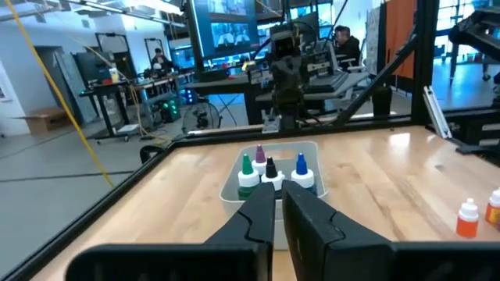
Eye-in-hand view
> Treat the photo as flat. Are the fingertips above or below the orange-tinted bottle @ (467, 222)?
above
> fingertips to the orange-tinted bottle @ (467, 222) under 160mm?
no
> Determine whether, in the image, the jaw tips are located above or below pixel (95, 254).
above
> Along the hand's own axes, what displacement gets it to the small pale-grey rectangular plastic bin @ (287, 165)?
55mm to the right, 147mm down and 341mm forward
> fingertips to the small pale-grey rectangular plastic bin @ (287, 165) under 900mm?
yes
